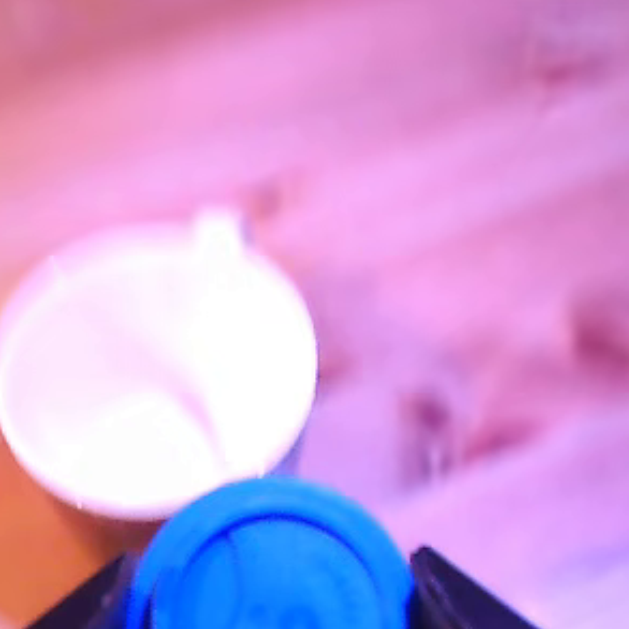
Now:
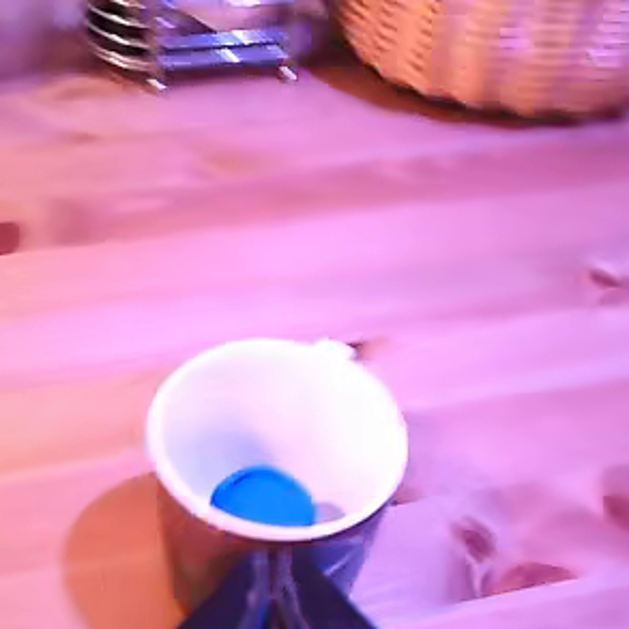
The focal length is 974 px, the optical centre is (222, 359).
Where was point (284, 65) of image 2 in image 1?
out of view
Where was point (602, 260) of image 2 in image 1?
[545, 41]
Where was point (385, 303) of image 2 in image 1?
[294, 142]
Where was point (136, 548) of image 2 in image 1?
[30, 495]
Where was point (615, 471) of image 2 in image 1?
[585, 294]
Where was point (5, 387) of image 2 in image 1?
out of view
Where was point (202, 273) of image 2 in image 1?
[76, 145]
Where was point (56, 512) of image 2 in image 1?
out of view
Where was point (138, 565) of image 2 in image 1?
[35, 515]
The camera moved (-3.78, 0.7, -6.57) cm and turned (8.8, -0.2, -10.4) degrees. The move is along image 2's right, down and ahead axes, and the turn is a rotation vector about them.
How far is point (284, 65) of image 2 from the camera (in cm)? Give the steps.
Same point in image 1: out of view, so can't triangulate
Depth by eye ~ 61.6 cm
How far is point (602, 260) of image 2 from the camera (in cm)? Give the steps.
Same point in image 1: (545, 41)
Lens distortion: small
Corrected for the turn = (545, 41) rotated by (-8.8, 0.2, 10.4) degrees = (575, 260)
Shift in x = 575 - 602 = -27 px
Pixels from centre = 575 - 222 = 353 px
Depth = (focal length * move right - pixels from centre * move ahead) / shift = (974 * (-3.78) - 353 * (-6.57)) / (-27) = (-3681.72 - (-2319.21)) / (-27) = -1362.51 / (-27) = 50.5 cm
